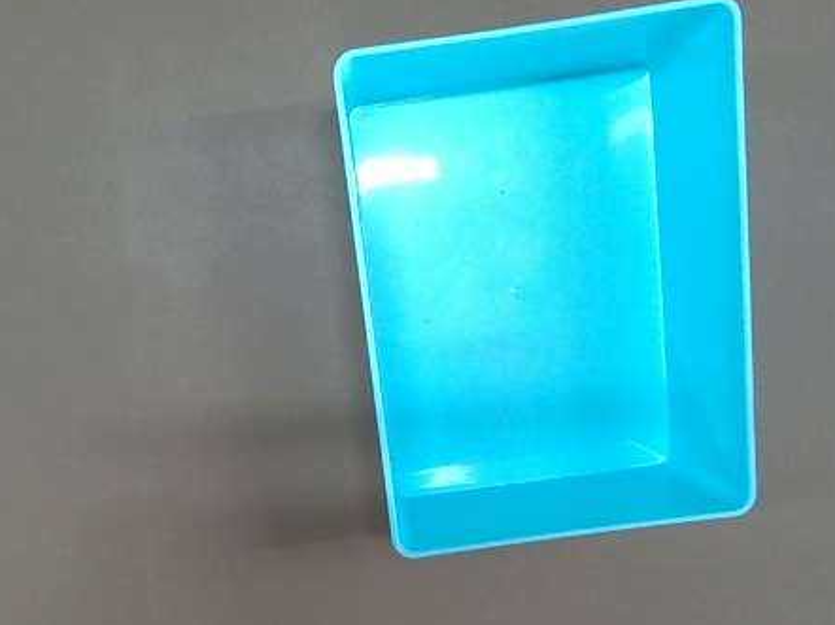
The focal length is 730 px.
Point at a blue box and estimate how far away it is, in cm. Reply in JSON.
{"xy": [548, 274], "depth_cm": 54.8}
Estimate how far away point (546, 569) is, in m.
0.587
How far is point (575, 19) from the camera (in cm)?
42.4
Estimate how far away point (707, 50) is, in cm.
45.4
